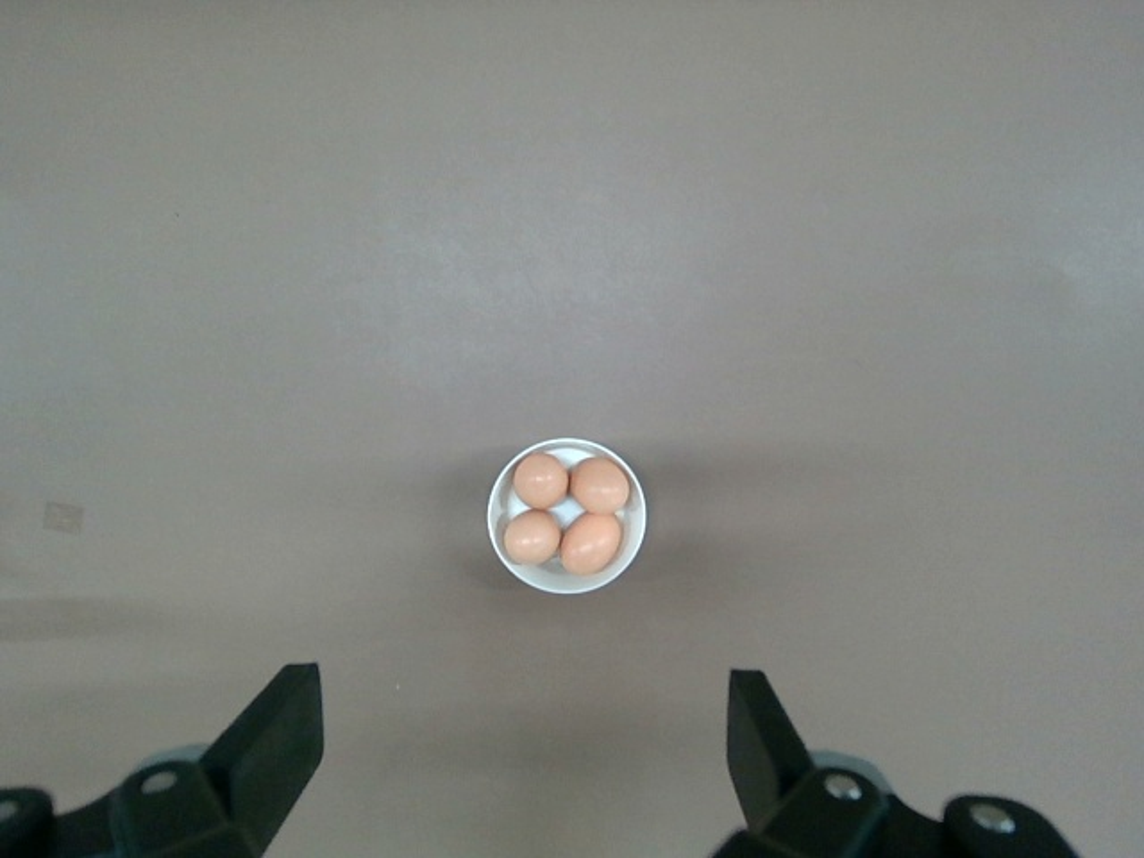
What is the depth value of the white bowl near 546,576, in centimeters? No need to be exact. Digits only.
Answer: 53
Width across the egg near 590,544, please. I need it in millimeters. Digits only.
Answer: 44
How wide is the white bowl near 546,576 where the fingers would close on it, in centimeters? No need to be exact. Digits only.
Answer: 12
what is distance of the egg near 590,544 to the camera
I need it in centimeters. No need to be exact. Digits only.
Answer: 52
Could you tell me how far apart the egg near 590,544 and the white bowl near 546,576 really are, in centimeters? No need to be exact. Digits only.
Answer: 5
